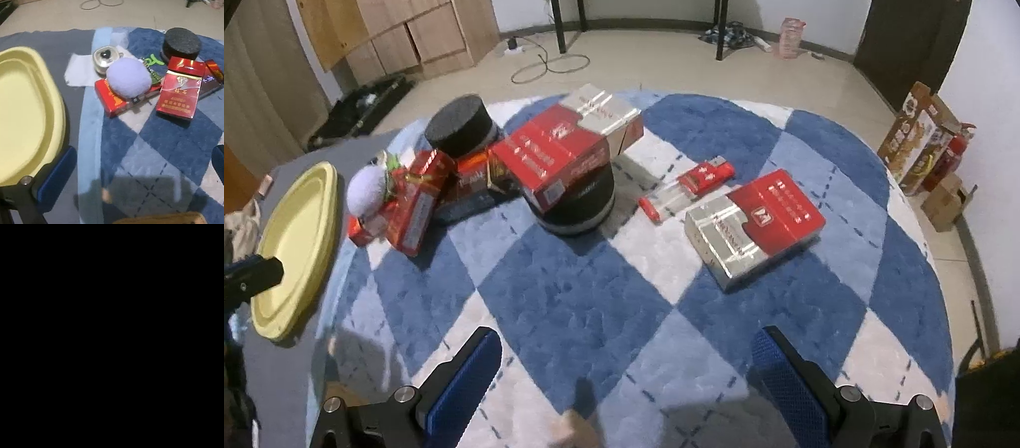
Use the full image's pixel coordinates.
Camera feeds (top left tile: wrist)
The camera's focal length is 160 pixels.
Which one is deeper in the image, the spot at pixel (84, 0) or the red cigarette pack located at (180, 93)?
The spot at pixel (84, 0)
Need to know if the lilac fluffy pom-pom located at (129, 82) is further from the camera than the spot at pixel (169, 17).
No
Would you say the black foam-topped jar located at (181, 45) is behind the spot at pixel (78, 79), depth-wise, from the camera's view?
No
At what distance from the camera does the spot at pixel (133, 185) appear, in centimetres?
20.6 centimeters
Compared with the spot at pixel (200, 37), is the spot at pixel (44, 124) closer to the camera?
Yes
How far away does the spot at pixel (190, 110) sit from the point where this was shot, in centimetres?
20.3 centimeters
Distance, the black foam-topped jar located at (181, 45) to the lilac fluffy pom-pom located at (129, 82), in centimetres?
11.5 centimeters
